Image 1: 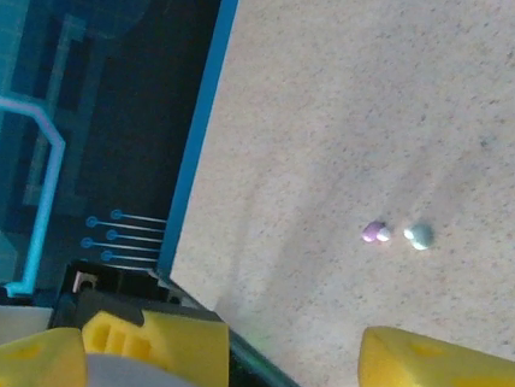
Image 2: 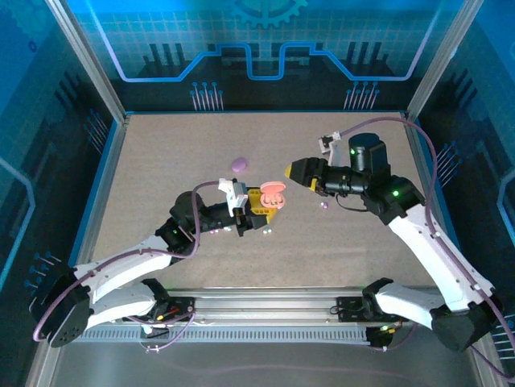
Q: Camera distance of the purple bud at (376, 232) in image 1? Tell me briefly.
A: The purple bud at (376, 232) in image 1 sits about 0.459 m away.
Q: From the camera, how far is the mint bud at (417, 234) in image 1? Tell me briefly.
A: Its depth is about 0.427 m.
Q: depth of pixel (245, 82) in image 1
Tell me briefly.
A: Roughly 0.699 m.
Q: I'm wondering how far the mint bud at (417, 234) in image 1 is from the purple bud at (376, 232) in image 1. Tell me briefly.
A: Straight line: 0.043 m.
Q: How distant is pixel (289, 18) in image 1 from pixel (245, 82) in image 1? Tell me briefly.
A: I get 0.114 m.
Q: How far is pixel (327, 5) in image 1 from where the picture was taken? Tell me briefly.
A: 0.579 m, roughly.
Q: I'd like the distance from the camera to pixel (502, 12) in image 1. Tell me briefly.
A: Roughly 0.405 m from the viewpoint.
